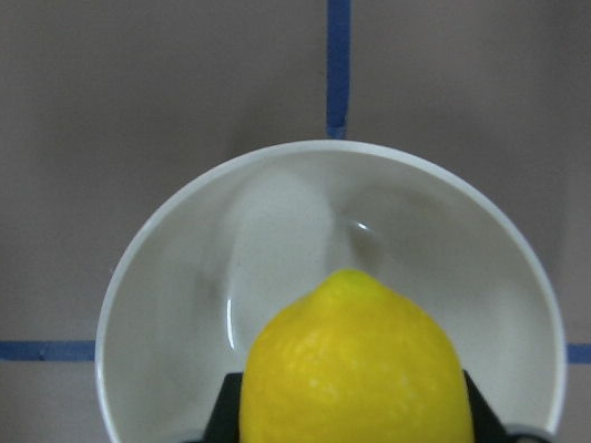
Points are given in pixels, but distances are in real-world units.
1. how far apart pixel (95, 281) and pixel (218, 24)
Straight-line distance, pixel (95, 281) to pixel (218, 24): 0.128 m.
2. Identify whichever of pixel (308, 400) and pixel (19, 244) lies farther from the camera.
Of pixel (308, 400) and pixel (19, 244), the one sitting further away is pixel (19, 244).
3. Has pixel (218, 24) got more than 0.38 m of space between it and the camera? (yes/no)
no
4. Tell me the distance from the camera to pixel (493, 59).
Along the camera's viewing axis, pixel (493, 59) is 0.213 m out.
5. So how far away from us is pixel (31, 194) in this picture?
Relative to the camera, pixel (31, 194) sits at a depth of 0.233 m.
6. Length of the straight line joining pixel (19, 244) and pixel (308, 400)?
The distance of pixel (19, 244) from pixel (308, 400) is about 0.181 m.
